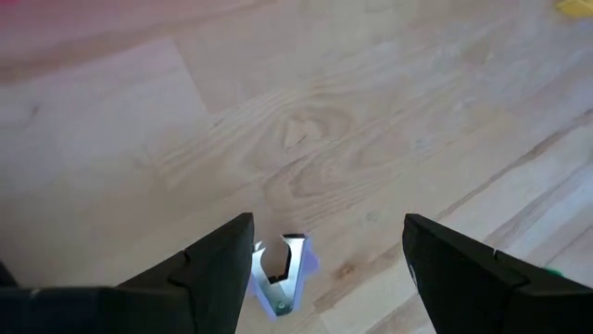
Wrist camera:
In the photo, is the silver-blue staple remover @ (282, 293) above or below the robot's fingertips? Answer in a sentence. In the photo, the silver-blue staple remover @ (282, 293) is below the robot's fingertips.
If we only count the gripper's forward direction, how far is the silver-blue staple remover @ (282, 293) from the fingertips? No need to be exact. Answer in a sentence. The remaining forward travel before the fingers are even with the silver-blue staple remover @ (282, 293) is 5 cm.
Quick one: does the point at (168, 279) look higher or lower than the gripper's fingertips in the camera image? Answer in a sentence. The point at (168, 279) is lower in the camera image.
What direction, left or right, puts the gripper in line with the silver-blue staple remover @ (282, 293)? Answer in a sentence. For alignment with the silver-blue staple remover @ (282, 293), the direction of travel is left.
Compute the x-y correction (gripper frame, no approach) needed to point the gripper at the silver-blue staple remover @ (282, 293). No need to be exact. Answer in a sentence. The in-plane displacement from the gripper axis to the silver-blue staple remover @ (282, 293) amounts to 2 cm to the left and 8 cm down.
